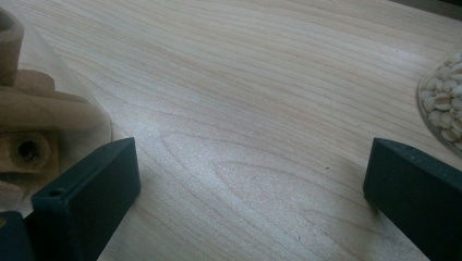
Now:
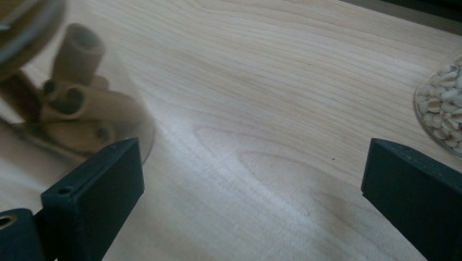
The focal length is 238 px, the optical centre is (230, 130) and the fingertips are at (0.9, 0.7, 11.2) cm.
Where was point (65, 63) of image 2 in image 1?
out of view
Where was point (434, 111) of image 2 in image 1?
[442, 108]
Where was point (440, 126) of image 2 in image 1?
[450, 126]
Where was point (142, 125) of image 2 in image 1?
[96, 133]
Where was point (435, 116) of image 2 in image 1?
[443, 115]
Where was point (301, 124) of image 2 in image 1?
[288, 126]
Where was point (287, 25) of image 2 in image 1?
[271, 11]
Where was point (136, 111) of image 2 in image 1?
[86, 116]
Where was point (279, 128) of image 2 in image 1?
[263, 132]
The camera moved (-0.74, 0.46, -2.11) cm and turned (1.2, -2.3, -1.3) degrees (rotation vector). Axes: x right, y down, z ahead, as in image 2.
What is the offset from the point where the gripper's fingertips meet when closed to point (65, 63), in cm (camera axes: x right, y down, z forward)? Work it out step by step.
Same point in image 1: out of view, so can't triangulate
Depth ≈ 8.0 cm
Right of the camera = (x - centre x) · depth / focal length = (65 - 230) · 8.0 / 238 = -5.5 cm
Down from the camera = (y - centre y) · depth / focal length = (63 - 130) · 8.0 / 238 = -2.3 cm
Offset = (right, down, depth) - fingertips = (-5.5, -2.3, 8.0) - (0.9, 0.7, 11.2) = (-6.4, -3.0, -3.2) cm
Would the fingertips close on that exact spot? no
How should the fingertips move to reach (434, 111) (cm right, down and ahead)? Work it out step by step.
Same point in image 1: (442, 108)
Lens distortion: small
Without the rotation = (442, 108) rotated by (-1.2, 2.3, 1.3) degrees = (460, 117)
Disparity in x = 460 - 434 = 26 px
Pixels from centre = 460 - 230 = 230 px
Depth = (focal length · move right - pixels from centre · move ahead) / disparity = (238 · (-0.74) - 230 · (-2.11)) / 26 = (-176.12 - (-485.3)) / 26 = 309.18 / 26 = 11.9 cm
Right of the camera = (x - centre x) · depth / focal length = (434 - 230) · 11.9 / 238 = 10.2 cm
Down from the camera = (y - centre y) · depth / focal length = (111 - 130) · 11.9 / 238 = -0.9 cm
Offset = (right, down, depth) - fingertips = (10.2, -0.9, 11.9) - (0.9, 0.7, 11.2) = (9.3, -1.6, 0.7) cm
Would the fingertips close on that exact spot? no
